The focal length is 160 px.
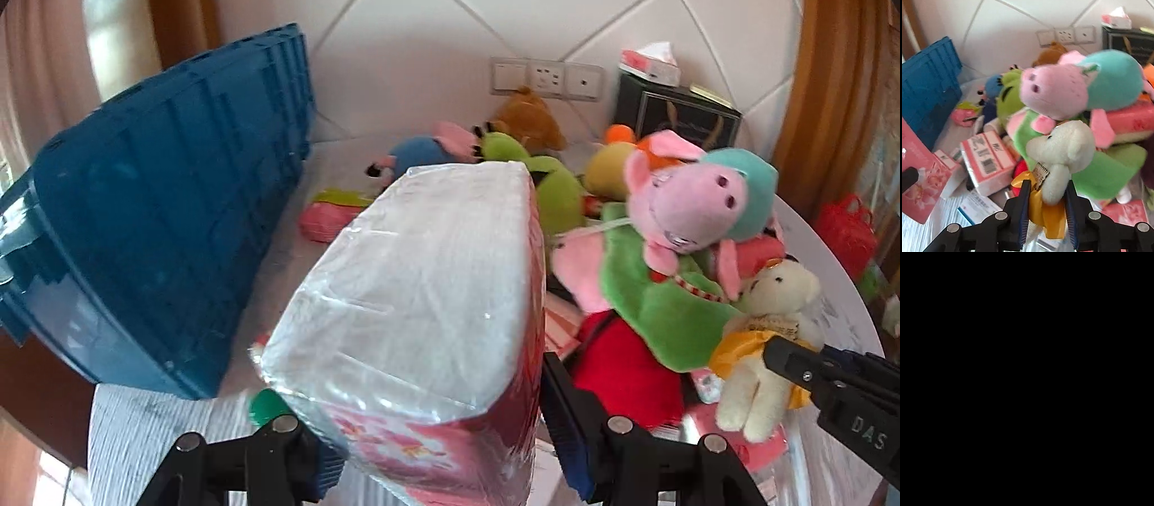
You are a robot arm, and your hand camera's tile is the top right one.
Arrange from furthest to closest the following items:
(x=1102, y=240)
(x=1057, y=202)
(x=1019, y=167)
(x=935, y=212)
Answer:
(x=935, y=212)
(x=1019, y=167)
(x=1057, y=202)
(x=1102, y=240)

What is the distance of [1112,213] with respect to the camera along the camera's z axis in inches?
7.39

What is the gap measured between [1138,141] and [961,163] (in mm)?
387

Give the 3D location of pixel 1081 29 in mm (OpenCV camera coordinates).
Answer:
(221, -435, 597)

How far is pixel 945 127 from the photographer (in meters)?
0.59

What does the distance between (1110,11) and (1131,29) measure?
0.14 meters

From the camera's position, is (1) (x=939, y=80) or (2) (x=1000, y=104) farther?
(1) (x=939, y=80)

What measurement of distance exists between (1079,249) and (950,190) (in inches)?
14.06

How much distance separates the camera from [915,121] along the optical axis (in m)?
0.40

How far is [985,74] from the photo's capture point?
870 mm

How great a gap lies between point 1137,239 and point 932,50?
0.69 m

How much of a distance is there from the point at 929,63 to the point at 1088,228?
0.62 m

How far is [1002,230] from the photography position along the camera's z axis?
0.07 m

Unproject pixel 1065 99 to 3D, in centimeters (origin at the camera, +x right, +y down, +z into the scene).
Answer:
(4.1, -3.0, 17.6)

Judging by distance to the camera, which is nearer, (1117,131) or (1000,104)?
(1117,131)

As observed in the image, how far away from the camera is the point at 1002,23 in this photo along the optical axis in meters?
0.65

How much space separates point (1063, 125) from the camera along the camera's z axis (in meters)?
0.12

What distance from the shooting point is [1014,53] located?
2.477 feet

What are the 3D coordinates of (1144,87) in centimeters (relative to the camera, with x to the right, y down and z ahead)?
(16.6, -6.2, 18.7)

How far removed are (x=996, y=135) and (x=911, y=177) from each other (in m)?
0.21

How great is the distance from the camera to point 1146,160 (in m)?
0.17

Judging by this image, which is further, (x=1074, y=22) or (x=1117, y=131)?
(x=1074, y=22)

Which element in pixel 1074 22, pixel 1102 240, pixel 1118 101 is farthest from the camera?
pixel 1074 22
